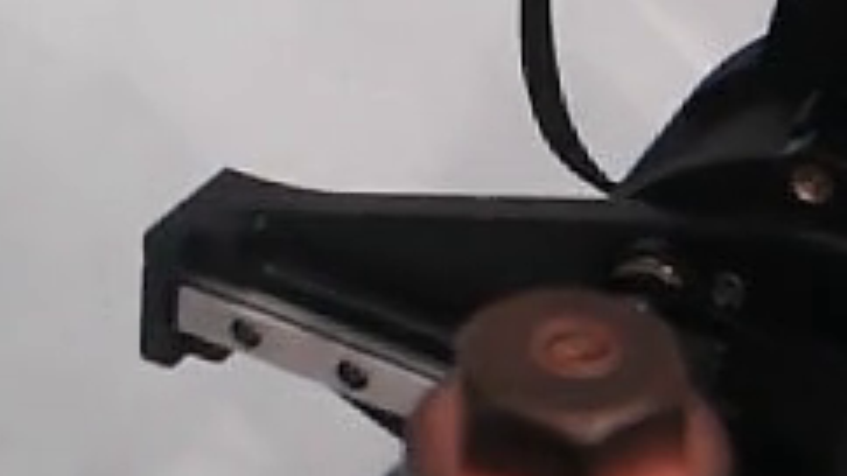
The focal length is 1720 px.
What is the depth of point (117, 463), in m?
0.326
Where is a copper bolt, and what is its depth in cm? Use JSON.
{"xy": [568, 449], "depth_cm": 9.7}
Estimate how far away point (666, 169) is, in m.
0.180
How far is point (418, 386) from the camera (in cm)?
17.5
